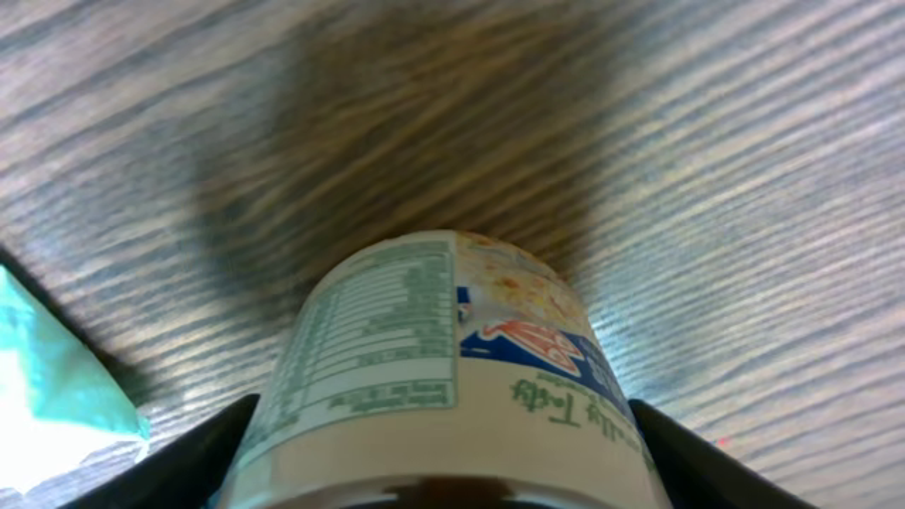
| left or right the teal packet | left |
